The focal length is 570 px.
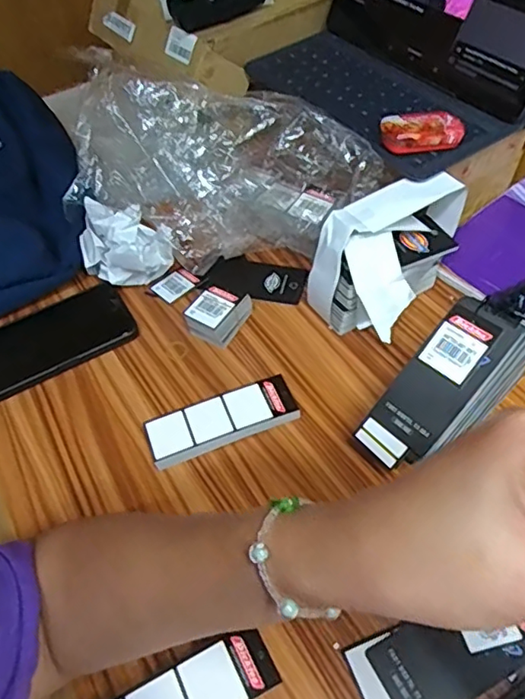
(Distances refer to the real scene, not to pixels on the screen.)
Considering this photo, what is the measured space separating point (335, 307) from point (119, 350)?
201mm

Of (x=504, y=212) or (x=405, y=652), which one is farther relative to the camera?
(x=504, y=212)

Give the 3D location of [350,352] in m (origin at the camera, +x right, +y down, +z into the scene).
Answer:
(0.079, 0.002, 0.524)

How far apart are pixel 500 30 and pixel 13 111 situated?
559 mm

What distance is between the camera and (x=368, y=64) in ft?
2.00

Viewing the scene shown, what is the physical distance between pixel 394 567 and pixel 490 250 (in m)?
0.46

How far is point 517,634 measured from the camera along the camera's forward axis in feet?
1.20

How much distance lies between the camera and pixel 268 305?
543mm

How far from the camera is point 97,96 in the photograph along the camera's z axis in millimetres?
528

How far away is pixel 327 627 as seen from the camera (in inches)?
14.74

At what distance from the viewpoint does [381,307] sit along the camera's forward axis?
1.518 ft

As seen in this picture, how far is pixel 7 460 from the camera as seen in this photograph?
18.08 inches

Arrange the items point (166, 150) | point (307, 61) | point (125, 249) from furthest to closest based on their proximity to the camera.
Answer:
1. point (307, 61)
2. point (166, 150)
3. point (125, 249)

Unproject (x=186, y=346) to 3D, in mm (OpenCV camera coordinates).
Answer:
(-71, -4, 523)

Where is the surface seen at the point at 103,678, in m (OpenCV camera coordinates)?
(-0.101, 0.207, 0.364)

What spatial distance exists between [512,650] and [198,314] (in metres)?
0.33

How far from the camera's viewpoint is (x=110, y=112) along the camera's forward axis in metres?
0.53

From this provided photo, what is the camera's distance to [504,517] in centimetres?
17.7

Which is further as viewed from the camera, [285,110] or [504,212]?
[504,212]

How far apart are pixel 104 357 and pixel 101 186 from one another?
0.564 feet

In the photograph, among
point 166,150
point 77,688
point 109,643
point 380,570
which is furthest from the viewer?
point 166,150

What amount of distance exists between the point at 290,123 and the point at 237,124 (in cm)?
8.9
